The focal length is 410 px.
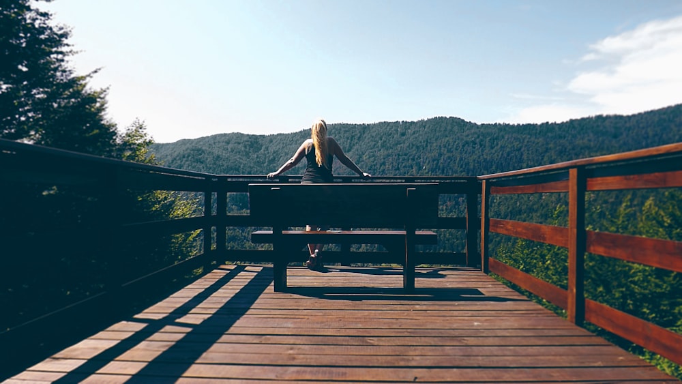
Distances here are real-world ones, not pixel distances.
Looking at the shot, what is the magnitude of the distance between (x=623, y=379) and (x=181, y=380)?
83.1 inches

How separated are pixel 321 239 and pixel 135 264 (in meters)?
21.0

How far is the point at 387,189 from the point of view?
137 inches

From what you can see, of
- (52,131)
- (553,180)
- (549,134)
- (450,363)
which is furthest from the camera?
(549,134)

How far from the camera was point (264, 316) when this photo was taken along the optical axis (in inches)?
116

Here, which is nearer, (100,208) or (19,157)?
(19,157)

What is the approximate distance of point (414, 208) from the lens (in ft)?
11.5

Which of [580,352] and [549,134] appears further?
[549,134]

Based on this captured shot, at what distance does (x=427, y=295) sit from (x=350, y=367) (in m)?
1.65

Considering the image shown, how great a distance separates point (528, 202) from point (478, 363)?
59270 mm

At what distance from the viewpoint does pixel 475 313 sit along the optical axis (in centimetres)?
303

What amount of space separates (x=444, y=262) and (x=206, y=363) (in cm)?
347

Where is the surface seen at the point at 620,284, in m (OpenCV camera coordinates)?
(24.71, 8.19, 36.12)

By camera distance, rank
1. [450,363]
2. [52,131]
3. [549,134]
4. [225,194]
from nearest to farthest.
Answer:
[450,363], [225,194], [52,131], [549,134]

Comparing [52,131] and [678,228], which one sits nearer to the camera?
[52,131]

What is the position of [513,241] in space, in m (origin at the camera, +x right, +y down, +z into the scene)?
(20.74, 5.91, 49.28)

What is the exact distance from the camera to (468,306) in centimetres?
321

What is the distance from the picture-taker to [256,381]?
1932 millimetres

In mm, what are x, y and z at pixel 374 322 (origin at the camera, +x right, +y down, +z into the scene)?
(230, 892, 2787)

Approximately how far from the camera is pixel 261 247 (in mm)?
31016

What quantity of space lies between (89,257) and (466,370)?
20.9 m

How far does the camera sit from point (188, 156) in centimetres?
7362

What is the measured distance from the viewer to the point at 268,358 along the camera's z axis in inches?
86.4
